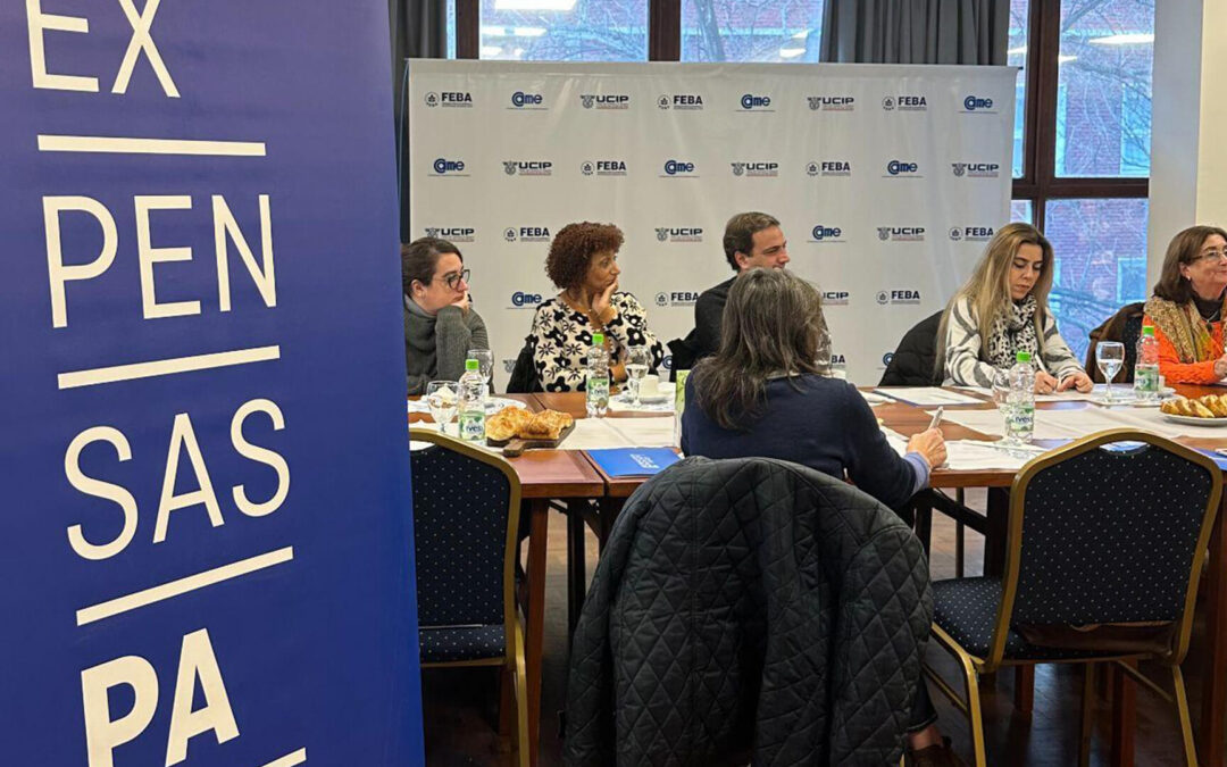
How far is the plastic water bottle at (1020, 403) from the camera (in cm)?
287.7
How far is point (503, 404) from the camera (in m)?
3.44
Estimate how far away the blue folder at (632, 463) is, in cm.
266.8
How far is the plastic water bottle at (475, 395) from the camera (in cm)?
294.2
